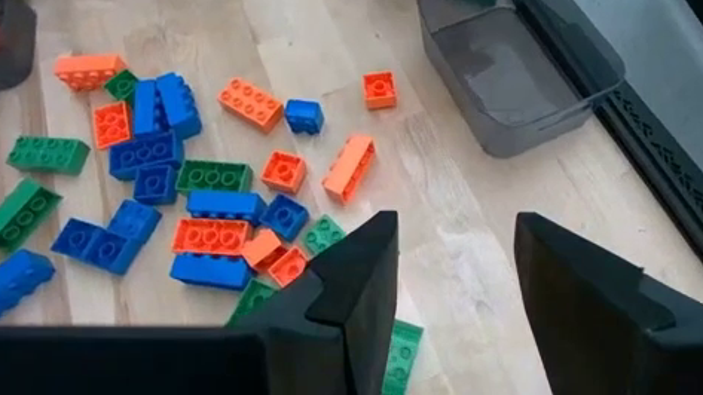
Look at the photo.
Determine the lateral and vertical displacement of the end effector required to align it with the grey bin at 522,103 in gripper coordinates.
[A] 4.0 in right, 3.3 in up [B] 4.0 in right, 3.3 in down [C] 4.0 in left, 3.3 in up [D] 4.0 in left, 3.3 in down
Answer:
[B] 4.0 in right, 3.3 in down
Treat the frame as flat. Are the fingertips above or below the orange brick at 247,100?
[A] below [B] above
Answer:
[A] below
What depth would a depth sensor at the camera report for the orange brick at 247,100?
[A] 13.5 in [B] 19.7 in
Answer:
[B] 19.7 in
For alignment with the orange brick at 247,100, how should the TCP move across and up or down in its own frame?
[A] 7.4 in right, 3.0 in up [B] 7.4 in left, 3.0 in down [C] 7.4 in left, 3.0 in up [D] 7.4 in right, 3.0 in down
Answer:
[B] 7.4 in left, 3.0 in down
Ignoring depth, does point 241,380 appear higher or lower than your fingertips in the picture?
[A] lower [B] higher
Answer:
[A] lower
